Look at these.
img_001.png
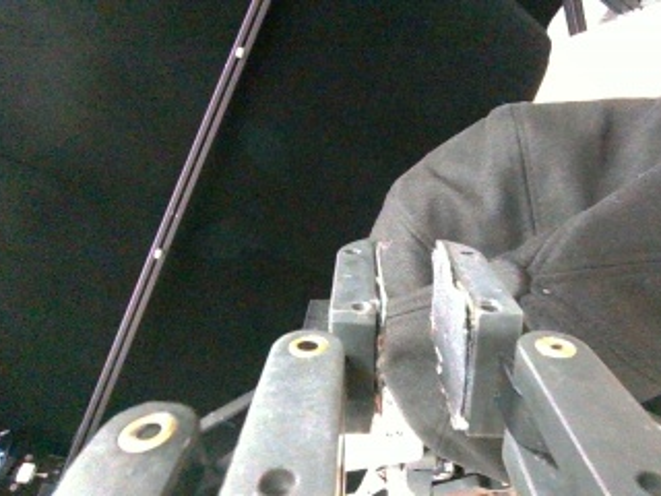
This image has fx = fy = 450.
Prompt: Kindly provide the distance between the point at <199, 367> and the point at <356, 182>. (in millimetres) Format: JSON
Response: {"value_mm": 660}

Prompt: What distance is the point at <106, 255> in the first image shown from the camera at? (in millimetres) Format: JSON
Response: {"value_mm": 1124}

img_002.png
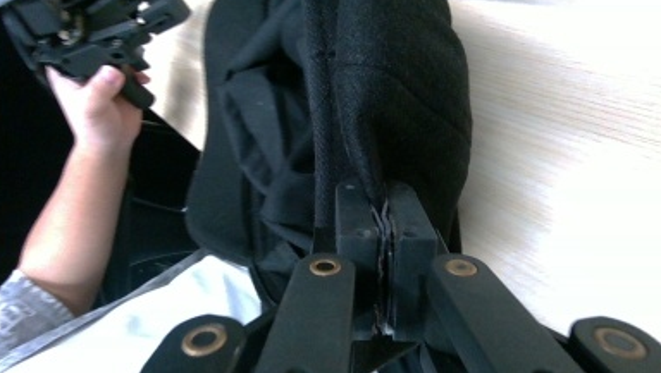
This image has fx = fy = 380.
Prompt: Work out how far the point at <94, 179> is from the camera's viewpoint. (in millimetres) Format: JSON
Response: {"value_mm": 419}

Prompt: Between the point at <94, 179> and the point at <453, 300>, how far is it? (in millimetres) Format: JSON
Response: {"value_mm": 455}

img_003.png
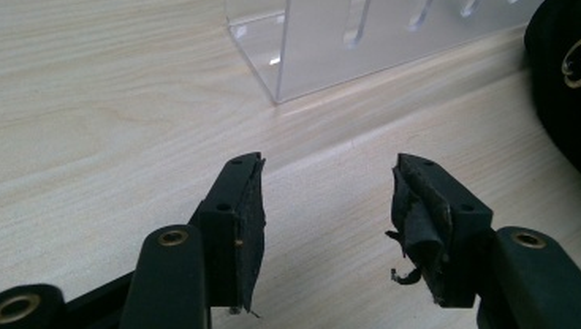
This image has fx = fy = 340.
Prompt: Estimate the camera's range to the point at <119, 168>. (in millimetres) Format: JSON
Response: {"value_mm": 150}

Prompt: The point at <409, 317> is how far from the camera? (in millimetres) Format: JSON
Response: {"value_mm": 131}

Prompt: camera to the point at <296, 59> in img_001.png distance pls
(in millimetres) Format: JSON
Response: {"value_mm": 1121}

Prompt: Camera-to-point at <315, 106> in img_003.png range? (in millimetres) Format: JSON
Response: {"value_mm": 180}

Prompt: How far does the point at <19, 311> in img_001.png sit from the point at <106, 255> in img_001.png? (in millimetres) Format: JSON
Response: {"value_mm": 234}

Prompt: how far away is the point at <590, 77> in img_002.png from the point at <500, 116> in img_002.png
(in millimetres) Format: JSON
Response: {"value_mm": 41}

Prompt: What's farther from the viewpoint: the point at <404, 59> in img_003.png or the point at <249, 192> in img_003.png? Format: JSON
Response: {"value": "point at <404, 59> in img_003.png"}

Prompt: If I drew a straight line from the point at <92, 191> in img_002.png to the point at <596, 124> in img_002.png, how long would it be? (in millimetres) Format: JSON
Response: {"value_mm": 467}

